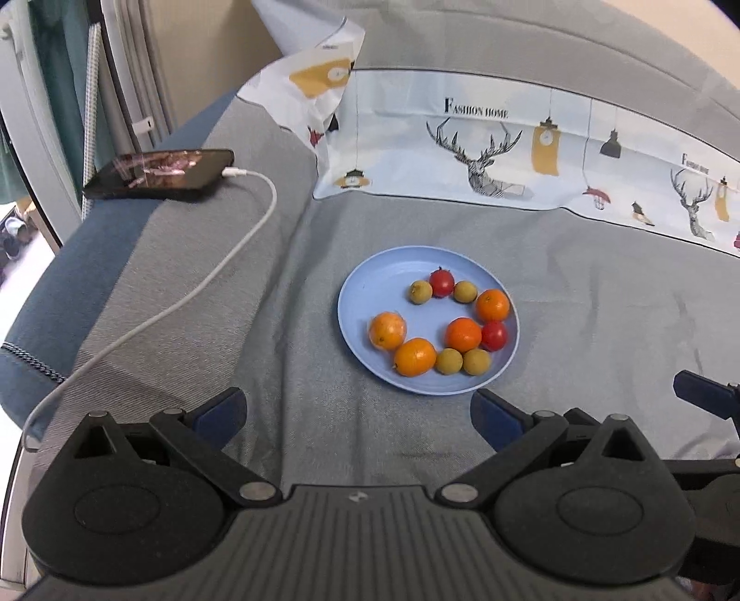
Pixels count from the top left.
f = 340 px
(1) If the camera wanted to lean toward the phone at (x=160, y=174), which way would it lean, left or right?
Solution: left
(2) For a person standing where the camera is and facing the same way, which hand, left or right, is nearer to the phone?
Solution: left
